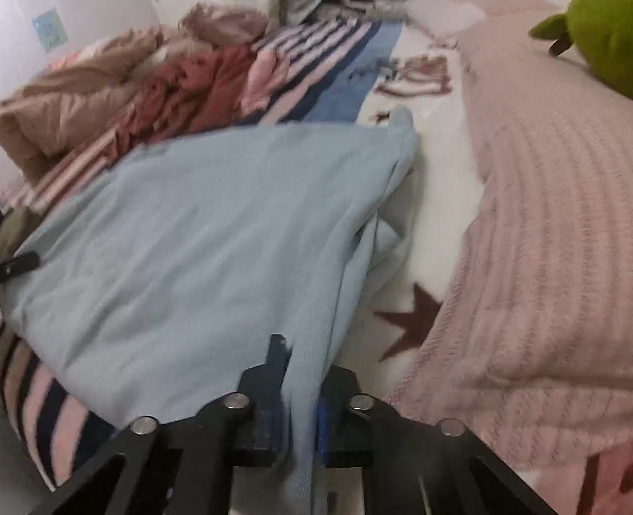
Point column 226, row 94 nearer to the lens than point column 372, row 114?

No.

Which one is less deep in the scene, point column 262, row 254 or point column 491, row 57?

Point column 262, row 254.

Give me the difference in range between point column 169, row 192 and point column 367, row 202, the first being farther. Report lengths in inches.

2.8 inches.

